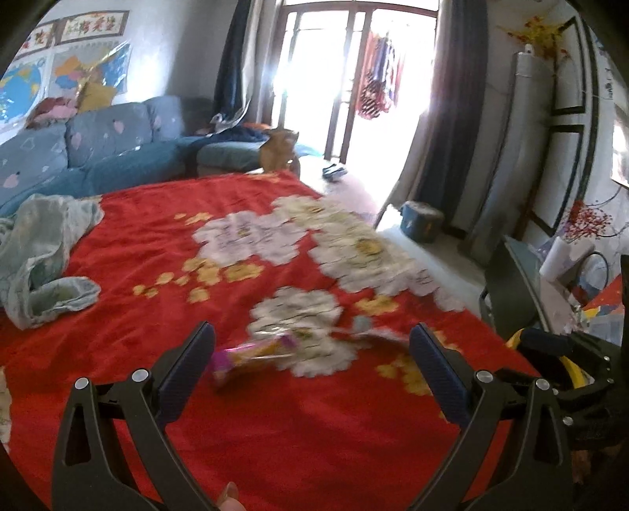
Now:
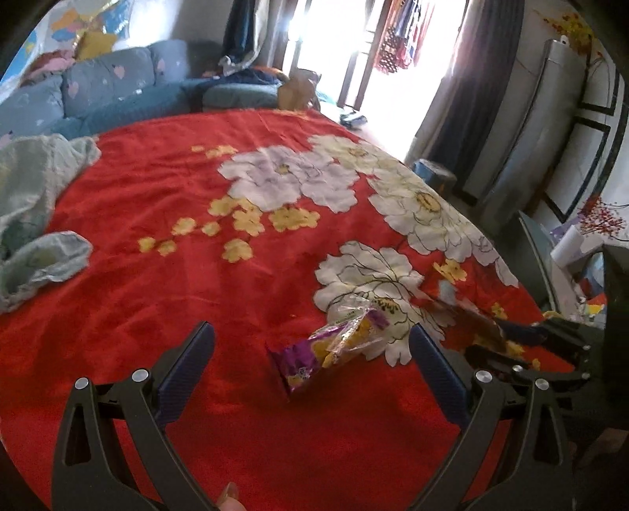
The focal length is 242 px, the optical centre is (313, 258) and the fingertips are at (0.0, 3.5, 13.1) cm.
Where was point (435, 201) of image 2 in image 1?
[377, 245]
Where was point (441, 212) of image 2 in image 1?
[381, 253]
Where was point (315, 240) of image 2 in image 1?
[256, 287]
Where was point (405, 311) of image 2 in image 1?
[320, 337]
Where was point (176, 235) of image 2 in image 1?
[158, 284]
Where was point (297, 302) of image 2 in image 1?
[235, 330]
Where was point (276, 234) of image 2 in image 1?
[227, 284]
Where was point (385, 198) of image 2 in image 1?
[325, 249]
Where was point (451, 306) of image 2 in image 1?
[361, 332]
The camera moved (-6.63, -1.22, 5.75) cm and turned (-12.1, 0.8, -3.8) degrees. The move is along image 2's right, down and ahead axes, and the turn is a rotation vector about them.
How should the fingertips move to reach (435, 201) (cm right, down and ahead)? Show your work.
Same point in image 1: (377, 245)
Lens distortion: too large to triangulate
Estimated depth ≈ 28.5 cm
Right of the camera ≈ 16.3 cm
Down from the camera ≈ -7.5 cm
From the fingertips = (right, down, depth) − fingertips = (16.3, -7.5, 28.5) − (0.0, 3.5, 13.1) = (16.3, -11.0, 15.4) cm
Between the fingers? no
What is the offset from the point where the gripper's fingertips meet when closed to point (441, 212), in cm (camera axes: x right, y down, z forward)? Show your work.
Same point in image 1: (381, 253)
Lens distortion: too large to triangulate
Estimated depth ≈ 27.0 cm
Right of the camera ≈ 16.1 cm
Down from the camera ≈ -5.8 cm
From the fingertips = (right, down, depth) − fingertips = (16.1, -5.8, 27.0) − (0.0, 3.5, 13.1) = (16.1, -9.3, 13.9) cm
Between the fingers? no
